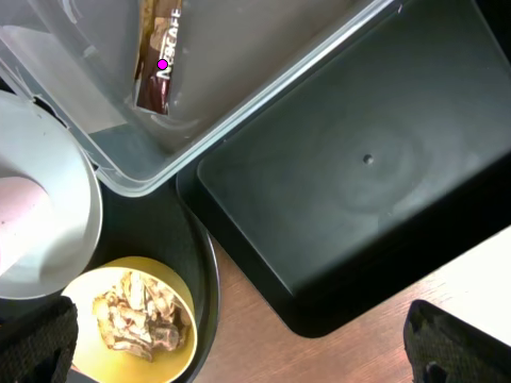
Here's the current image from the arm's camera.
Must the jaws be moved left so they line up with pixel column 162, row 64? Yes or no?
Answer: yes
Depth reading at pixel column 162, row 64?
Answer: 24.5 cm
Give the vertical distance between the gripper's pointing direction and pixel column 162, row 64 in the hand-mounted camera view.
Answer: 5.1 cm up
